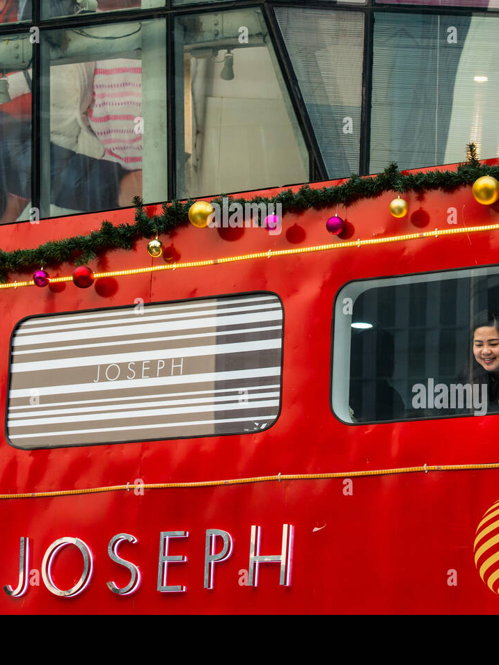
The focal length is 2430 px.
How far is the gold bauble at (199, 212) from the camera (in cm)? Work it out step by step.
Edges: (206, 201), (194, 226)
True span ≈ 20.7 cm
Span in pixels = √((206 − 194)² + (226 − 201)²) = 28 px
Distance = focal length × true span / span in pixels = 2430 × 20.7 / 28 = 1796.5 cm
